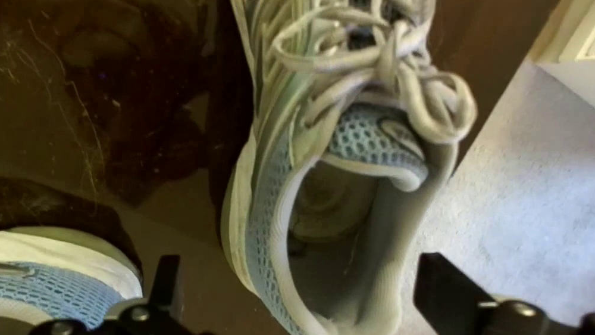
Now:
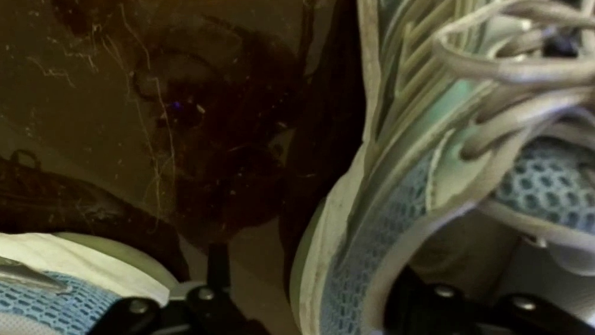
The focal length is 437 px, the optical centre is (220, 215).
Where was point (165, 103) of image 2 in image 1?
[83, 102]
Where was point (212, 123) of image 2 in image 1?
[128, 113]
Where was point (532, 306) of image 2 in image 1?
on the gripper
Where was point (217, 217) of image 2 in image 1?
[147, 193]
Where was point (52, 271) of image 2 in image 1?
[13, 261]
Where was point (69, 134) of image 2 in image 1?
[2, 141]
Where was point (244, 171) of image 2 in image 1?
[163, 150]
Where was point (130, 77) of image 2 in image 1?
[49, 84]
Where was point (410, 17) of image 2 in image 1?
[263, 19]
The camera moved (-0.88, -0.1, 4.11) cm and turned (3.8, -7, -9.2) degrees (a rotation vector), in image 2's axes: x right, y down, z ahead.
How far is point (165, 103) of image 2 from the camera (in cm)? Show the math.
Same point in image 1: (83, 102)
Lens distortion: small
With the camera's turn undone = (83, 102) rotated by (-3.8, 7, 9.2) degrees = (158, 120)
Shift in y = 120 − 103 = 17 px
Pixels from centre = 120 − 215 = -95 px
Depth = (focal length × move down − pixels from centre × move ahead) / shift = (437 × (-0.1) − (-95) × 4.11) / 17 = (-43.7 − (-390.45)) / 17 = 346.75 / 17 = 20.4 cm
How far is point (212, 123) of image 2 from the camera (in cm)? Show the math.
Same point in image 1: (128, 113)
Lens distortion: small
With the camera's turn undone = (128, 113) rotated by (-3.8, 7, 9.2) degrees = (198, 136)
Shift in x = 198 − 212 = -14 px
Pixels from centre = 198 − 220 = -22 px
Depth = (focal length × move right − pixels from centre × move ahead) / shift = (437 × (-0.88) − (-22) × 4.11) / (-14) = (-384.56 − (-90.42)) / (-14) = -294.14 / (-14) = 21.0 cm
